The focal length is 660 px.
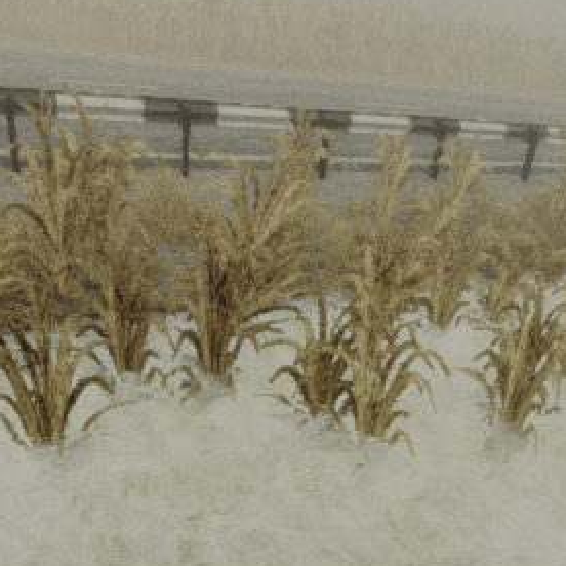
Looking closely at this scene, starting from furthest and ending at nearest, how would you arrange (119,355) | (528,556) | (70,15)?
1. (70,15)
2. (119,355)
3. (528,556)

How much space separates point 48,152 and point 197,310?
1.54 meters

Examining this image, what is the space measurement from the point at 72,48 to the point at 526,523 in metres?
14.6

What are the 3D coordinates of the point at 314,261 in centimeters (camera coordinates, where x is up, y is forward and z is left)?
(19, 702, -37)

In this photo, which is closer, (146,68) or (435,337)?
(435,337)

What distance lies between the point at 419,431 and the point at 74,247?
340 cm

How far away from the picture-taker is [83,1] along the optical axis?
18.7m

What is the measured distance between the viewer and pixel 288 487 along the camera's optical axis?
516 cm

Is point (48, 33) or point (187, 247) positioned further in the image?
point (48, 33)

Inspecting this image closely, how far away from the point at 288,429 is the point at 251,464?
0.58 metres

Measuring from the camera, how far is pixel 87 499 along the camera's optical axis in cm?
492

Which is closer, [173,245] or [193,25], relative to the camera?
[173,245]

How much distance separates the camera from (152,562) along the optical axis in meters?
4.41

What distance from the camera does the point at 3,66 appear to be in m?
12.7

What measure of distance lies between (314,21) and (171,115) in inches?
487

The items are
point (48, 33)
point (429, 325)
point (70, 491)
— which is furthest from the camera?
point (48, 33)

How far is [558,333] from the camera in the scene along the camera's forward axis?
16.6 feet

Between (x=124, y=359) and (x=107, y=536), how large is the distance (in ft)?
4.57

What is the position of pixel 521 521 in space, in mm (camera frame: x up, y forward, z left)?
(-1958, 4935, -1948)

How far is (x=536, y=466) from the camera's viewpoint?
559 centimetres

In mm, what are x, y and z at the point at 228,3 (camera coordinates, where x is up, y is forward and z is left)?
(6961, 18195, 1196)

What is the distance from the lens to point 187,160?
9166 millimetres
